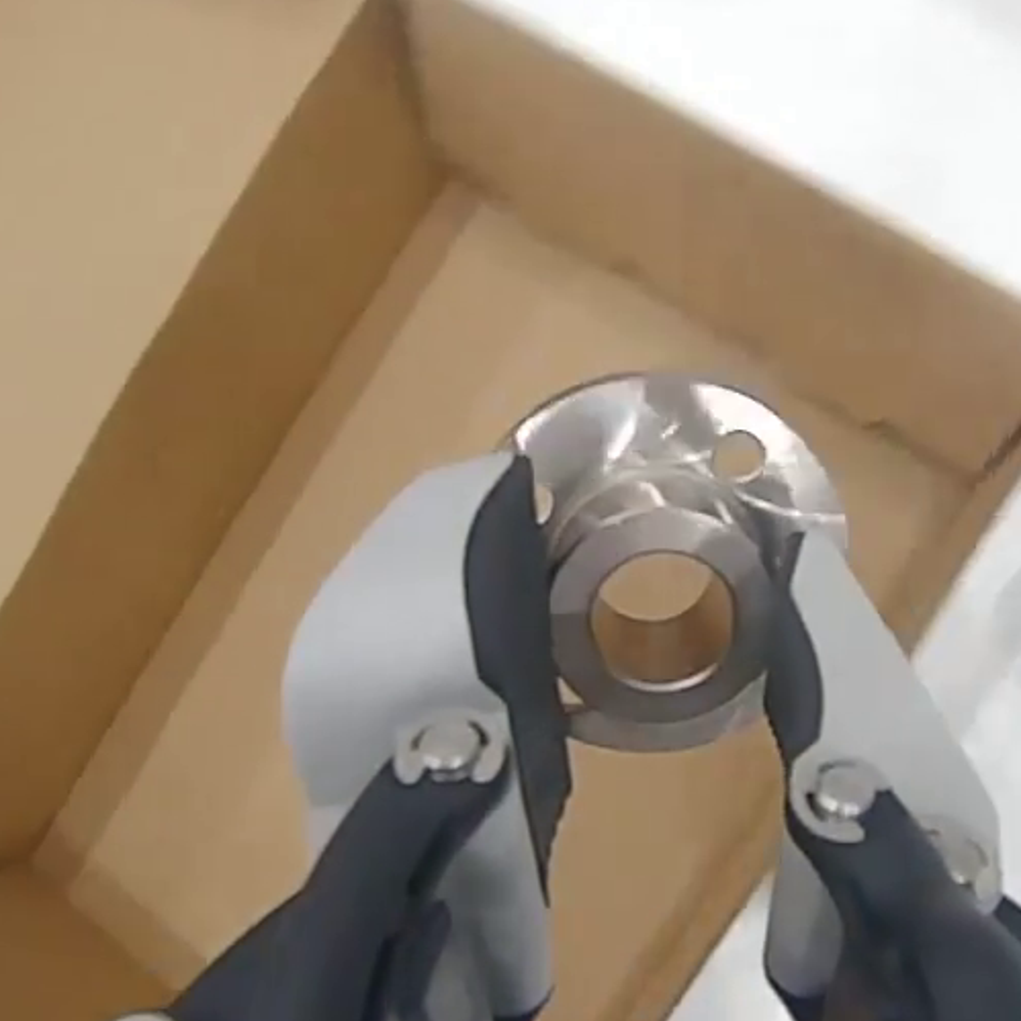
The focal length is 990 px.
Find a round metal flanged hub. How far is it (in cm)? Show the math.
Location: (666, 483)
Opposite edges: (657, 376), (726, 731)
Apparent size = sqrt((726 - 657)^2 + (731 - 376)^2) = 362 px
Real size ≈ 5.1 cm
Depth = focal length * real size / apparent size = 990 * 5.1 / 362 = 13.9 cm
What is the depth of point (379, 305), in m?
0.32
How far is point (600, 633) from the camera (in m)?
0.14
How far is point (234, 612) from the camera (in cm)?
32.6
